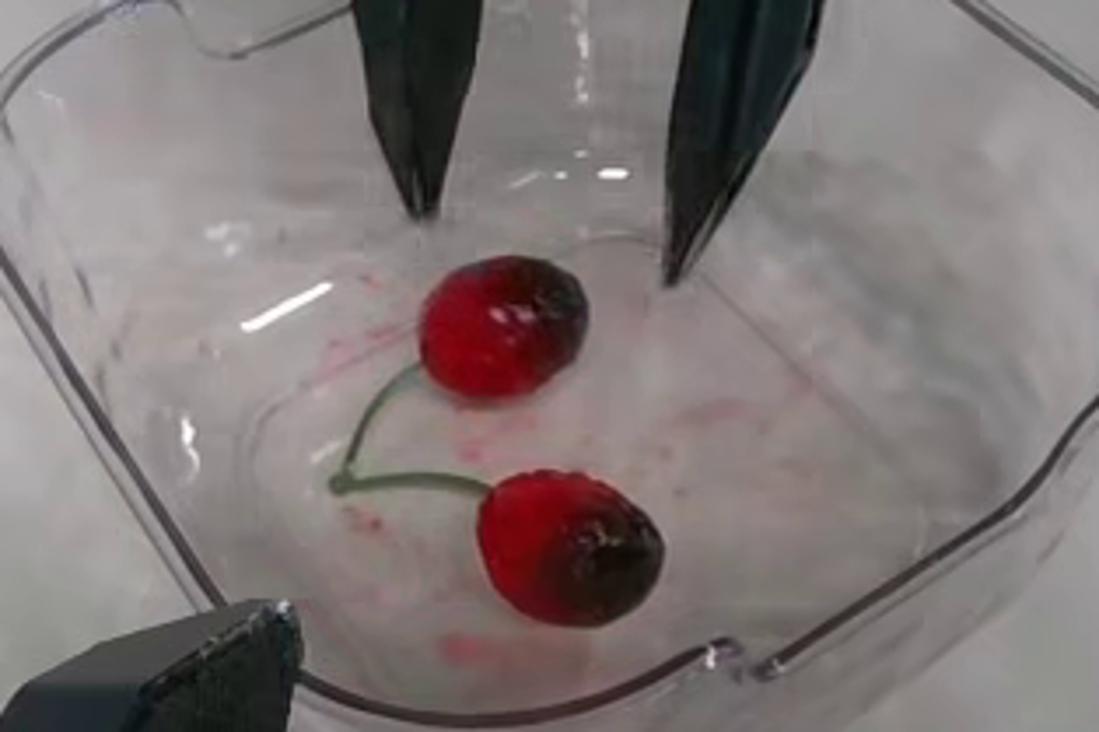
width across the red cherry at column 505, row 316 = 3 centimeters
